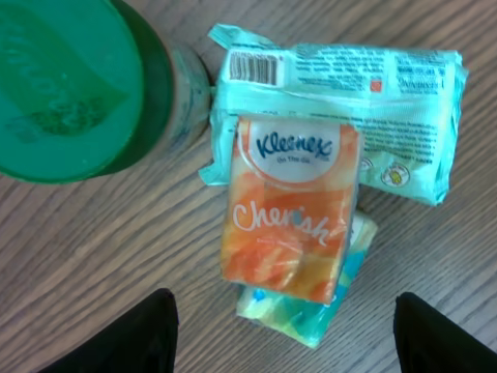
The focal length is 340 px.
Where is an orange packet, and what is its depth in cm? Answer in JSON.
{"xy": [295, 154], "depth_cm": 13.5}
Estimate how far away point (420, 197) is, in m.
0.16
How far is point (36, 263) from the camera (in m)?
0.20
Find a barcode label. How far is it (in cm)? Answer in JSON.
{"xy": [254, 67], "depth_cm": 15.7}
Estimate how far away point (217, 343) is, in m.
0.21
